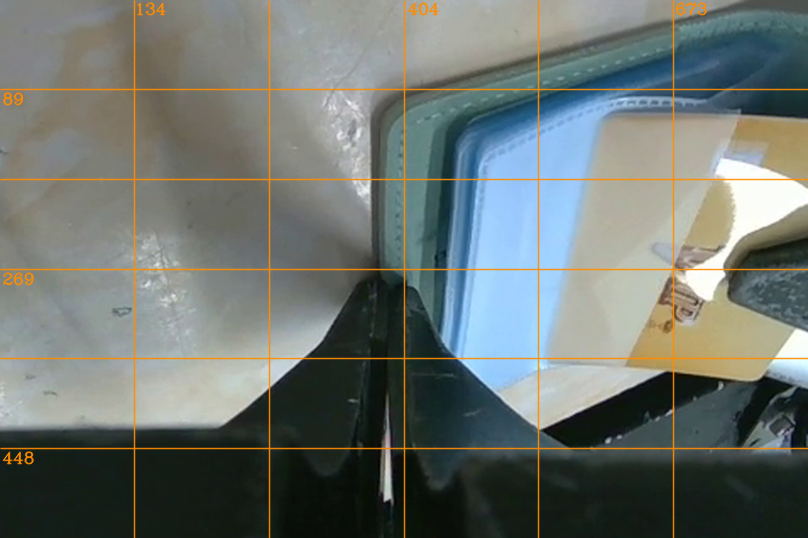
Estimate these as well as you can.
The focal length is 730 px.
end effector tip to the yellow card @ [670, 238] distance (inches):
2.5
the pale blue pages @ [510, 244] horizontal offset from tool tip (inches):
right by 1.0
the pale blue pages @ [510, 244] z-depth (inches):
5.7
